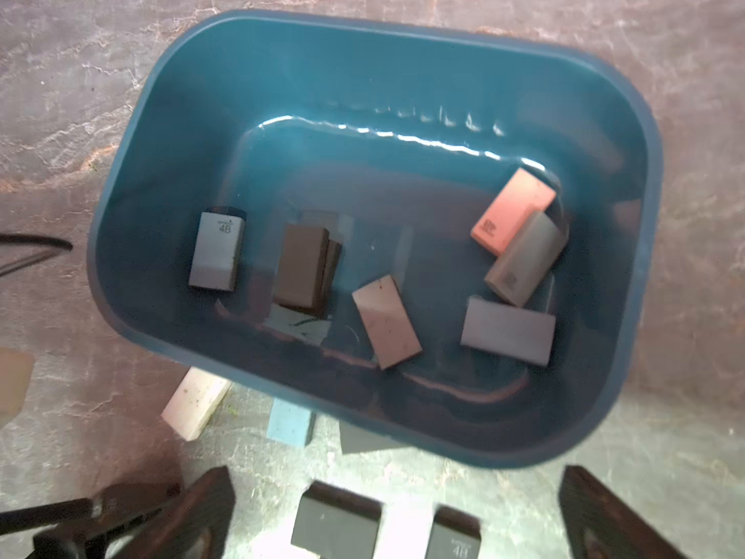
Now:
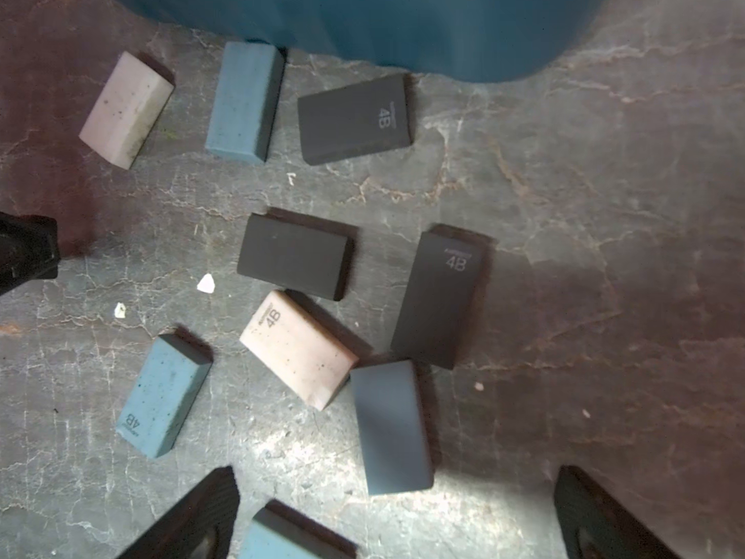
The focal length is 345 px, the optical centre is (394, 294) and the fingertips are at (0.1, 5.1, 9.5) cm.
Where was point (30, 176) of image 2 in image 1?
[111, 432]
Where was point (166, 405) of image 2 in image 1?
out of view
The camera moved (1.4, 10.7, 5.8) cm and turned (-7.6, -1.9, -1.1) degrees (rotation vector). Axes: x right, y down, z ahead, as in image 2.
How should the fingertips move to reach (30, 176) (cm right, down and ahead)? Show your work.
Match in image 1: (111, 432)
Lens distortion: small, but non-square pixels can throw off triangulation
Estimated depth ~ 18.0 cm
Right of the camera ~ -19.1 cm
Down from the camera ~ -5.8 cm
Offset = (right, down, depth) - fingertips = (-19.1, -5.8, 18.0) - (0.1, 5.1, 9.5) = (-19.2, -10.9, 8.5) cm
Between the fingers? no
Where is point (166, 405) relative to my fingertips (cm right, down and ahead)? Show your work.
Match in image 1: out of view, so can't triangulate
Estimated depth ~ 14.8 cm
Right of the camera ~ -9.8 cm
Down from the camera ~ 4.4 cm
Offset = (right, down, depth) - fingertips = (-9.8, 4.4, 14.8) - (0.1, 5.1, 9.5) = (-9.9, -0.7, 5.3) cm
Between the fingers? no
